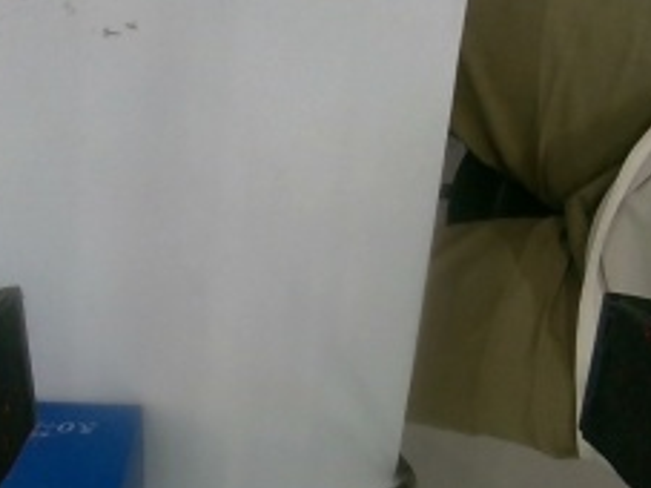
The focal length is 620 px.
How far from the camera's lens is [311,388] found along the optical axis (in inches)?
12.51

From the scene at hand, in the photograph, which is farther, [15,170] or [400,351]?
[400,351]

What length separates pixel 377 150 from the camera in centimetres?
30.4

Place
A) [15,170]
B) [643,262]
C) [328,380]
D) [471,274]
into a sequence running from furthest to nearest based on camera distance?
[471,274]
[643,262]
[328,380]
[15,170]

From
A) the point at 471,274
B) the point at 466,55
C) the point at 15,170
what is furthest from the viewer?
the point at 471,274

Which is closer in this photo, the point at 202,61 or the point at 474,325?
the point at 202,61

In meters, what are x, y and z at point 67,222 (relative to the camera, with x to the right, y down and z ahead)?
(-0.123, -0.010, 0.284)

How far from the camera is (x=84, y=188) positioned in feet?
0.929

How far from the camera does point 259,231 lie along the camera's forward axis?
0.301m

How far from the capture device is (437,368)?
44.9 cm

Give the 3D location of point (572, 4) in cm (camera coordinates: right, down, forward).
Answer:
(14.7, -14.5, 40.6)

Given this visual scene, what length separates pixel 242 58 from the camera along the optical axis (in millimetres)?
287

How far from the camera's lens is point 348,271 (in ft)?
1.020

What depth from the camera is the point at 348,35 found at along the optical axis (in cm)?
29.4

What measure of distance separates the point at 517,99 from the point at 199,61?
232mm

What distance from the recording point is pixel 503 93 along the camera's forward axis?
429 millimetres

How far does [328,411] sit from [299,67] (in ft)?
0.560

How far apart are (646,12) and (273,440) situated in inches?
13.04

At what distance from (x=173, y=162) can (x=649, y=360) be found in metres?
0.237

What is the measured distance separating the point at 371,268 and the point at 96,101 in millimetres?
153

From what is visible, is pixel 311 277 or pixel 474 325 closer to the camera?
pixel 311 277

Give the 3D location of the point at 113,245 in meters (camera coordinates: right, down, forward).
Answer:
(-0.102, 0.001, 0.290)

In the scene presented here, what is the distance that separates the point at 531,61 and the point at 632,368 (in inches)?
14.16
